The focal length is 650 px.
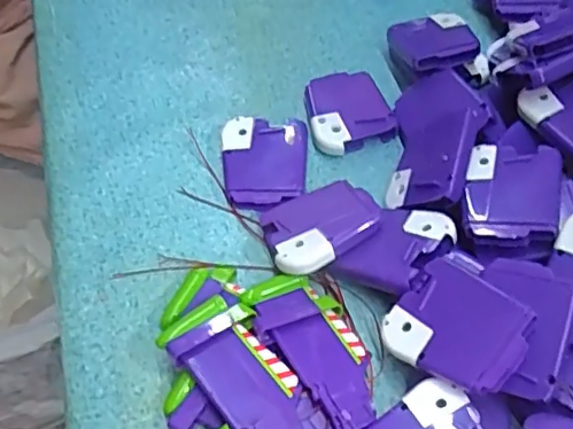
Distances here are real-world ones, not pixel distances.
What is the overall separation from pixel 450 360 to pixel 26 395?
0.565 metres

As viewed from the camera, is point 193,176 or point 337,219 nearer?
point 337,219

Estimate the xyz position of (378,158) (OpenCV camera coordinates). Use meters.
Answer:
(0.057, -0.034, 0.394)

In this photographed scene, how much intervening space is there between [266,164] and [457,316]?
14.7cm

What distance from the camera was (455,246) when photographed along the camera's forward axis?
0.326 metres

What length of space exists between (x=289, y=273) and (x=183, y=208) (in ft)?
0.280

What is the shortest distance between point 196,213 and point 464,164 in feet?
0.503

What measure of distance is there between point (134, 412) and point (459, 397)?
15.3cm

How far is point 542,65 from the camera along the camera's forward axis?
34.7 centimetres

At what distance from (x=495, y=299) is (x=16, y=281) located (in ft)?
2.248

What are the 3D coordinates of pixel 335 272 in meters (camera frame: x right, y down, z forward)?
(0.026, 0.031, 0.338)

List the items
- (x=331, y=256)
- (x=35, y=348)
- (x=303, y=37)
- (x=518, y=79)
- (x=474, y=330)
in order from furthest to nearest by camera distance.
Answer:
(x=35, y=348) → (x=303, y=37) → (x=518, y=79) → (x=331, y=256) → (x=474, y=330)

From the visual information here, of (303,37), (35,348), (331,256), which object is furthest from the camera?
(35,348)

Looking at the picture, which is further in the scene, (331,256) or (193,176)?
(193,176)

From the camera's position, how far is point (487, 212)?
1.058ft

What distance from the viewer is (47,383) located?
70.8cm

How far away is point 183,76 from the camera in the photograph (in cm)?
44.2

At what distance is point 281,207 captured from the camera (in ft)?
1.197

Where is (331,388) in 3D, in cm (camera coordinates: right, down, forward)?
(2.1, 8.0, 29.5)

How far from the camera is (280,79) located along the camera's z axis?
435 mm

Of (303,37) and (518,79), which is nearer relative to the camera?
(518,79)

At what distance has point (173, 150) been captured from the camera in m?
0.405

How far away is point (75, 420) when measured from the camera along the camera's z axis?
1.021 feet
